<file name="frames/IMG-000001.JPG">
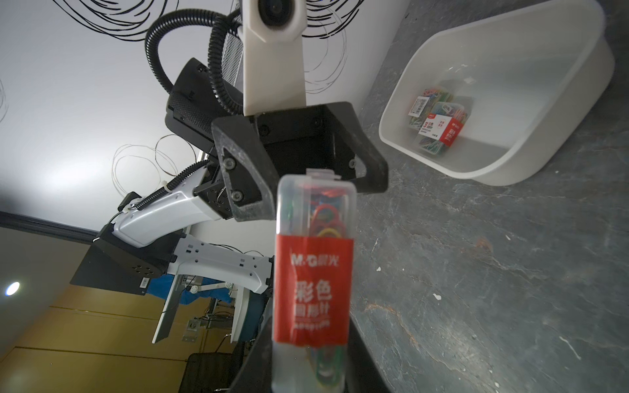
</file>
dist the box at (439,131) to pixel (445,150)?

0.030 m

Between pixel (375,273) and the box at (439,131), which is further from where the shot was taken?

pixel (375,273)

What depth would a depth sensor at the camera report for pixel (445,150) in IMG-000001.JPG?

0.330 m

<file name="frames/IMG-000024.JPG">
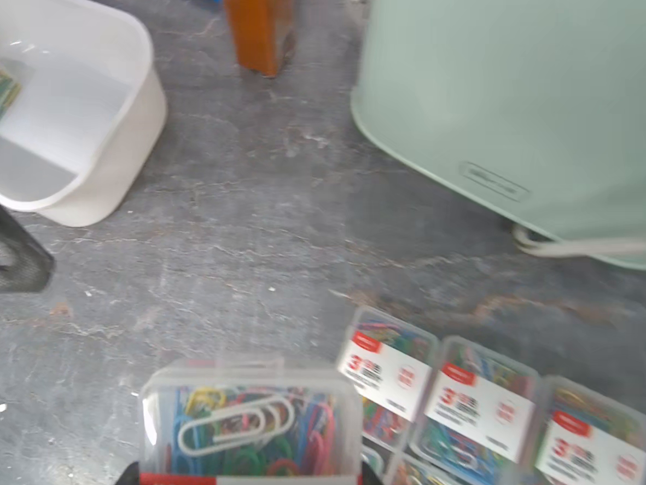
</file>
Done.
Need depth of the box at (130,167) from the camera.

0.274 m

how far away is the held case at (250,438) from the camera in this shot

0.077 m

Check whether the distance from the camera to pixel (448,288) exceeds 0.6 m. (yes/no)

no

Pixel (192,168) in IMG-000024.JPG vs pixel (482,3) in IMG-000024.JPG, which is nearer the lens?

pixel (482,3) in IMG-000024.JPG

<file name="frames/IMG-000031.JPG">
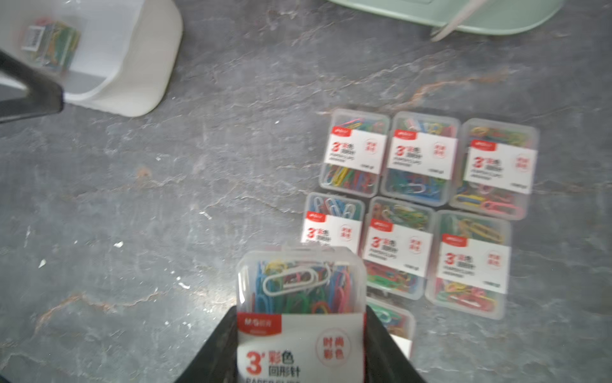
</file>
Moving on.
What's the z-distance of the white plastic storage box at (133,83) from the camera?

0.218 m

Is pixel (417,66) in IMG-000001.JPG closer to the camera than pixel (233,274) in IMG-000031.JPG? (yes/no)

no

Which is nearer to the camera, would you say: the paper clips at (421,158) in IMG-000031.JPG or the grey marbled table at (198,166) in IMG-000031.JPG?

the paper clips

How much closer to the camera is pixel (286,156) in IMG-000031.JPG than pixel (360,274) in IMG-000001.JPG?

0.209 m

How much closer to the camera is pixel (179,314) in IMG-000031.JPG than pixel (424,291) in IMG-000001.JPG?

0.072 m

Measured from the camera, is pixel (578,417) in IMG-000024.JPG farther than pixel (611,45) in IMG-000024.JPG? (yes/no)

yes

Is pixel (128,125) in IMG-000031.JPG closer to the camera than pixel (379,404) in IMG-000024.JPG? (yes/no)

no

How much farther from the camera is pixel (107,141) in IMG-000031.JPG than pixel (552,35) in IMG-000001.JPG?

0.054 m

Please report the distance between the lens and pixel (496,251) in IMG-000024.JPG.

0.284 m

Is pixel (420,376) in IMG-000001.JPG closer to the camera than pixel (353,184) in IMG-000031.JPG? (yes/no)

no

